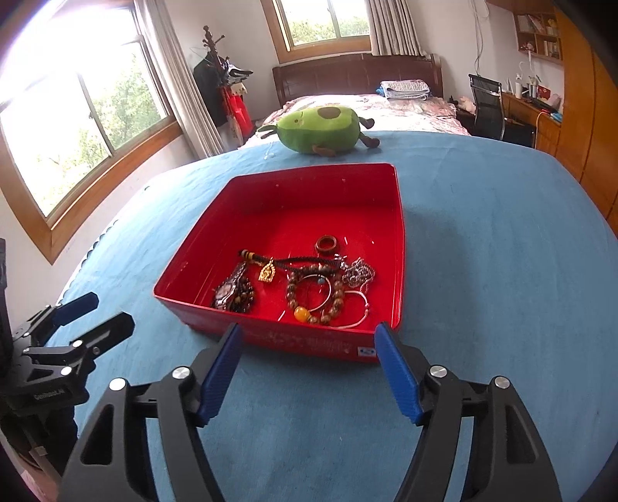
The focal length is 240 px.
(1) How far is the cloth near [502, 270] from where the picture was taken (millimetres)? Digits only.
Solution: 214
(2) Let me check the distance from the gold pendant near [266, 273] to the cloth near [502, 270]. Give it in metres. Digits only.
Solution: 0.289
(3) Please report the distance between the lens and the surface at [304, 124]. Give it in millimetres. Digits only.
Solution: 433
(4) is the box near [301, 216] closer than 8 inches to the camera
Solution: Nope.
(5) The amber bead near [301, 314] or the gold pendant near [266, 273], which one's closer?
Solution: amber bead
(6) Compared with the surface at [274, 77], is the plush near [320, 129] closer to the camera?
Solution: Yep.
